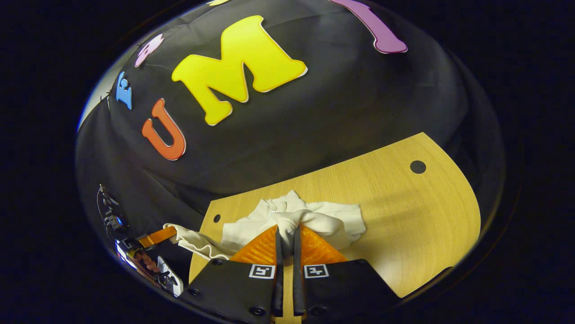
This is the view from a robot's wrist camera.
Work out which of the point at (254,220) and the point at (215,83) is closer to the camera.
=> the point at (215,83)
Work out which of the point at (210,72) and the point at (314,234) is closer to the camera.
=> the point at (314,234)
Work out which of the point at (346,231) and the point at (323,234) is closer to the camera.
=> the point at (323,234)
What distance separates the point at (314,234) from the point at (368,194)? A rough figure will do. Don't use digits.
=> thirty-three centimetres
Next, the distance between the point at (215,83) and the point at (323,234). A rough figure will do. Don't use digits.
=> forty-eight centimetres
